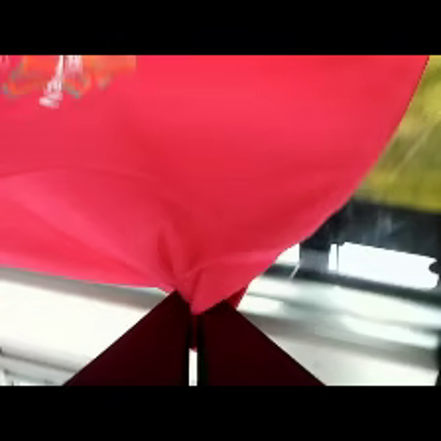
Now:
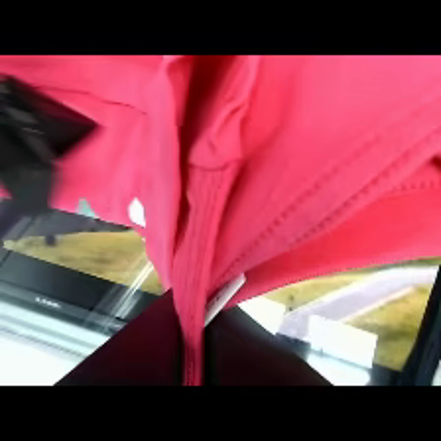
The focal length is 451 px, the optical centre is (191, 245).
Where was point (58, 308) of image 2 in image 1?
out of view
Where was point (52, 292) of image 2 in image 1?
out of view
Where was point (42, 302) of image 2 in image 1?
out of view
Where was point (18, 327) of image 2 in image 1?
out of view
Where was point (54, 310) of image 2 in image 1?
out of view
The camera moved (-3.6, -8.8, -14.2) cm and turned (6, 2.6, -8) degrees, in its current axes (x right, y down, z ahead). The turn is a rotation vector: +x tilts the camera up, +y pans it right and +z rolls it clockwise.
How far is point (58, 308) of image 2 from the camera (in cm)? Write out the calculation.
Same point in image 1: out of view, so can't triangulate
Estimated depth: about 53.9 cm
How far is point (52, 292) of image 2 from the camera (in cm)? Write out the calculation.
Same point in image 1: out of view, so can't triangulate
Estimated depth: about 53.4 cm
